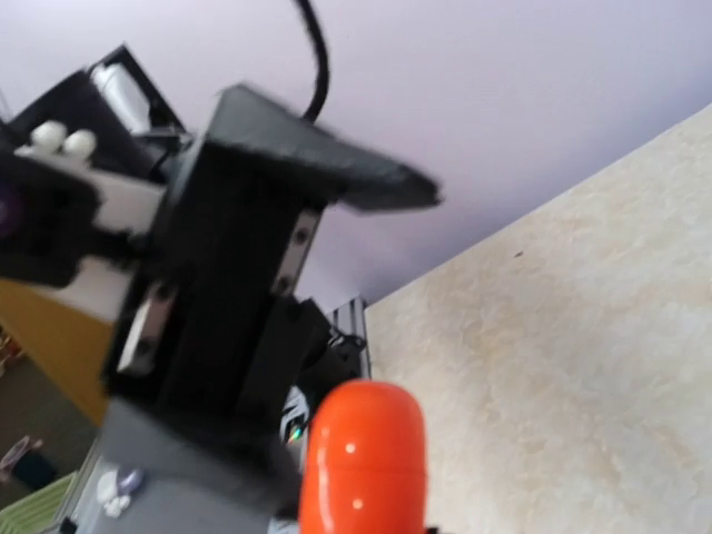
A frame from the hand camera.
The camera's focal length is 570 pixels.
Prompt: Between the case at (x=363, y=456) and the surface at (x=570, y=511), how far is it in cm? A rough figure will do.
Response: approx. 35 centimetres

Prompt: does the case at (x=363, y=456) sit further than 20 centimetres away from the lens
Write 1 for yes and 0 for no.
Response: 0

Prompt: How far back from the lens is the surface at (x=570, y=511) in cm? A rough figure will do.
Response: approx. 37 centimetres

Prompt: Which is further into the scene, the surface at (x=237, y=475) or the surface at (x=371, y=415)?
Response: the surface at (x=237, y=475)

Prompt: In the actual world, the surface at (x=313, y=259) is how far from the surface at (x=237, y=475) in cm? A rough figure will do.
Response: approx. 70 centimetres

